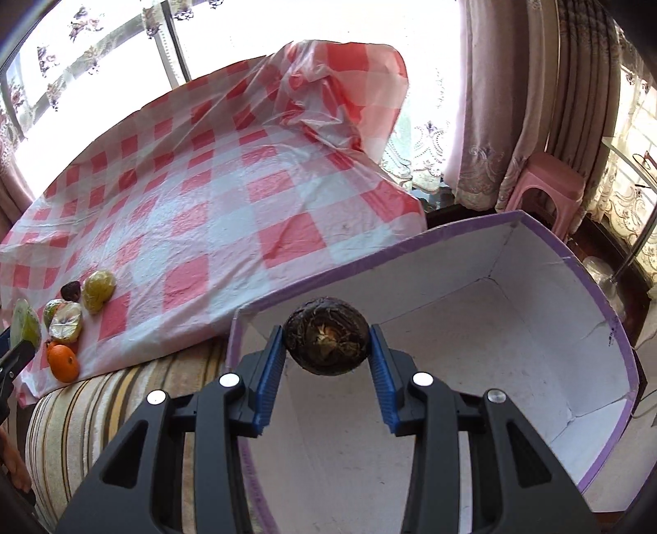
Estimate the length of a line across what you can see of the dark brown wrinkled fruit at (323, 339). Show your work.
Actual size ≈ 3.4 cm
Endpoints: (299, 364), (355, 308)
Apparent size = √((355 − 299)² + (364 − 308)²) = 79 px
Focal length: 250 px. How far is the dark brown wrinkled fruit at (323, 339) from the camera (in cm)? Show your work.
Distance from the camera = focal length × actual size / apparent size = 250 × 3.4 / 79 = 10.8 cm
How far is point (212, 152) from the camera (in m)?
0.435
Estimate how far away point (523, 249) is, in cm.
22.2
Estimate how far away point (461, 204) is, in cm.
105.0
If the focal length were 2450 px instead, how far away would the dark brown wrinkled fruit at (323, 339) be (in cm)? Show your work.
Distance from the camera = focal length × actual size / apparent size = 2450 × 3.4 / 79 = 105.4 cm
